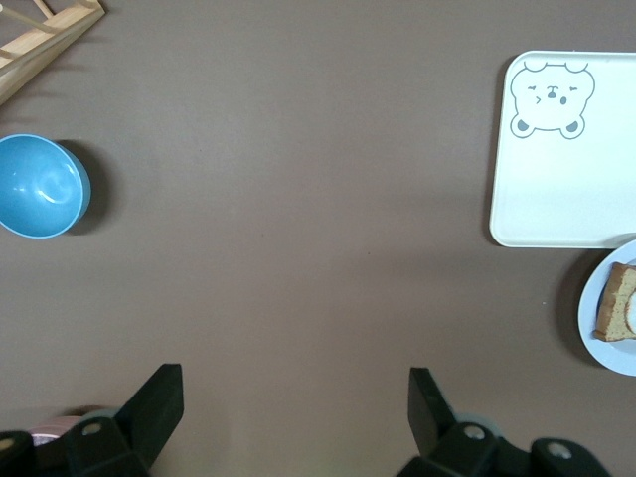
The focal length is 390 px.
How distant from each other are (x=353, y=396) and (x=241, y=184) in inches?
14.43

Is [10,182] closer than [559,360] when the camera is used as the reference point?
Yes

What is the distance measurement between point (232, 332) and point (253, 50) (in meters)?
0.40

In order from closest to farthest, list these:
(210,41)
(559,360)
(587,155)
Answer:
(210,41), (587,155), (559,360)

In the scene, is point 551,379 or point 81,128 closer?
point 81,128

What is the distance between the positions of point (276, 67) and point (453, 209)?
314 mm

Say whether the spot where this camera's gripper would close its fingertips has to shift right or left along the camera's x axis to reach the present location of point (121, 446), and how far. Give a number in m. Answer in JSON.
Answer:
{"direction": "left", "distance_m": 0.039}

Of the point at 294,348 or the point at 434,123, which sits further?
the point at 294,348

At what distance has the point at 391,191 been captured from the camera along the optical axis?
1.789 feet

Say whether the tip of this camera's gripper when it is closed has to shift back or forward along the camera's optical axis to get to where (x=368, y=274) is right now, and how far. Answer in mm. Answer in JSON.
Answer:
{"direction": "forward", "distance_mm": 403}

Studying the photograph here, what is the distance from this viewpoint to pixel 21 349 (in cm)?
58.4

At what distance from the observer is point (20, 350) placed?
58.5 cm

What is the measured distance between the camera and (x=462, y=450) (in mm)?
97

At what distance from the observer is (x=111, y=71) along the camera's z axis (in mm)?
510

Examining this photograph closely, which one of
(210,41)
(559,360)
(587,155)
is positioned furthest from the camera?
(559,360)

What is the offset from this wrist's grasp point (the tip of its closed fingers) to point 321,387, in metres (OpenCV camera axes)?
(0.011, 0.163, 0.436)

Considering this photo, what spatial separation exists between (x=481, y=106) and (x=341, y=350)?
40.4cm

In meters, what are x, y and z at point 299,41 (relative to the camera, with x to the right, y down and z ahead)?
(-0.029, -0.267, 0.507)

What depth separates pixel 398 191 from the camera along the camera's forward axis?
0.55 metres

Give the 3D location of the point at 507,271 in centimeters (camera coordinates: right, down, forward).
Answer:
(27.6, 4.3, 56.9)

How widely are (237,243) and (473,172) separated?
0.35m

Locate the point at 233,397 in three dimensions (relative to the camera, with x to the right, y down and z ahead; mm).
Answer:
(-139, 244, 603)

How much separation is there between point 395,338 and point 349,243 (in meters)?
0.16

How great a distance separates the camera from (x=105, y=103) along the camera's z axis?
51.8 cm

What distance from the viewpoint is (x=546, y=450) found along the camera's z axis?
9.6cm

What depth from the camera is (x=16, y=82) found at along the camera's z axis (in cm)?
50.0

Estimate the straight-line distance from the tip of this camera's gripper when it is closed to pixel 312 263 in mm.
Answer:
401
